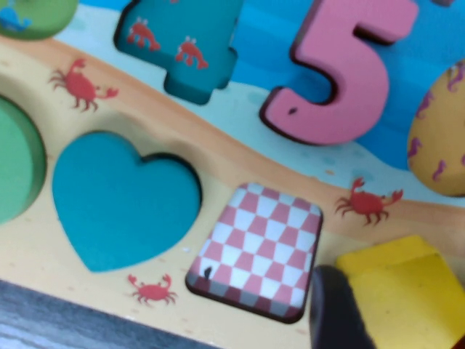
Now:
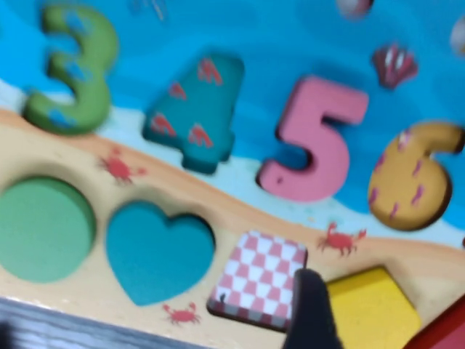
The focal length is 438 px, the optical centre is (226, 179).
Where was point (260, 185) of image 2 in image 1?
[266, 122]
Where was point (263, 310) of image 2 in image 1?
[260, 293]
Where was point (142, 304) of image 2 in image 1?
[98, 270]
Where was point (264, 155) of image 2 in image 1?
[274, 83]
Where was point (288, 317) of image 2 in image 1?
[293, 303]
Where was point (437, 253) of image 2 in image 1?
out of view
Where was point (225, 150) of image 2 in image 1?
[223, 74]
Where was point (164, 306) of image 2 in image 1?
[129, 277]
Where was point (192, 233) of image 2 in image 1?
[171, 177]
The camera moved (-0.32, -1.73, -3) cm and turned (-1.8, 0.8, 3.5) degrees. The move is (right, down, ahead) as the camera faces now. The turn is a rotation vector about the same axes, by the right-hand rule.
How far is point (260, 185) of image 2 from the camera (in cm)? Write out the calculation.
Match in image 1: (266, 122)
Lens distortion: small
Without the rotation = (266, 122) rotated by (1.8, -0.8, -3.5) degrees = (256, 106)
Parallax in y = 106 - 185 = -79 px
Pixels from centre = 106 - 179 = -73 px
Depth = (focal length * move down - pixels from centre * move ahead) / parallax = (438 * (-1.73) - (-73) * (-3)) / (-79) = (-757.74 - 219) / (-79) = -976.74 / (-79) = 12.4 cm
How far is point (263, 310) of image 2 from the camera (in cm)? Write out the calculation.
Match in image 1: (260, 293)
Lens distortion: small
Without the rotation = (260, 293) rotated by (1.8, -0.8, -3.5) degrees = (260, 276)
Parallax in y = 276 - 310 = -34 px
Pixels from centre = 276 - 179 = 97 px
Depth = (focal length * move down - pixels from centre * move ahead) / parallax = (438 * (-1.73) - 97 * (-3)) / (-34) = (-757.74 - (-291)) / (-34) = -466.74 / (-34) = 13.7 cm
